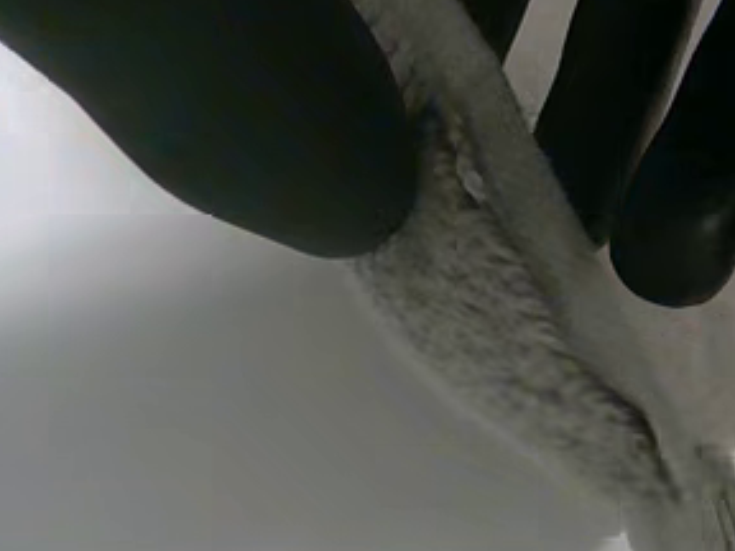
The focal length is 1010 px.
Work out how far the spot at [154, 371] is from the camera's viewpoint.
Roughly 22.3 centimetres from the viewpoint.

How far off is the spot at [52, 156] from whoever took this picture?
Roughly 22.9 centimetres from the viewpoint.

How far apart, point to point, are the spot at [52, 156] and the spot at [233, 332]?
That's roughly 5.3 centimetres.

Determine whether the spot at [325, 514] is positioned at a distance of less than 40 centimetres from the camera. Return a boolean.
True

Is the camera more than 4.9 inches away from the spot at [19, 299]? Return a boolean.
True

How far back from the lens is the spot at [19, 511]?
20.4 centimetres from the camera.

